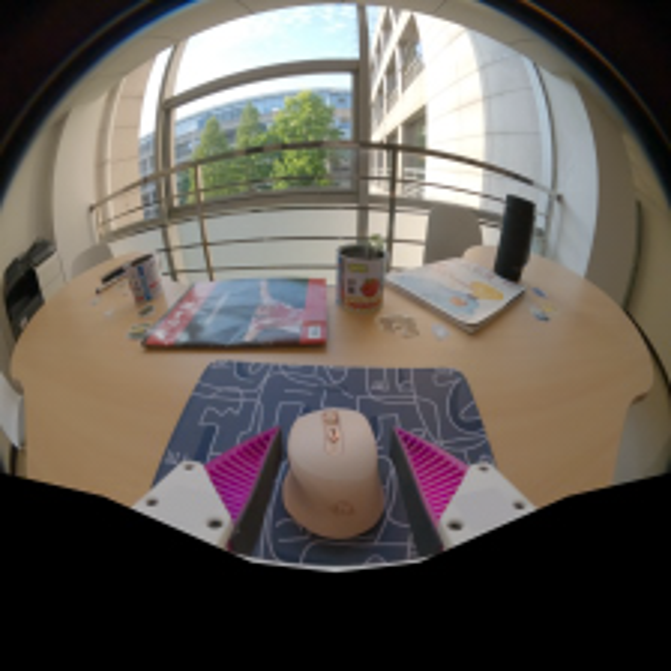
[request] Does the spot at pixel [345, 363] lie beyond 0.1 m of the camera?
[reply] yes
[request] Between the spot at pixel [459, 142] and the spot at pixel [531, 313], what's the distance? Answer in a sentence.
[reply] They're about 1.634 m apart.
[request] Looking from the camera, how much further away is the spot at pixel [531, 313] than the spot at pixel [378, 387]? Answer in a sentence.
[reply] The spot at pixel [531, 313] is farther by 0.143 m.
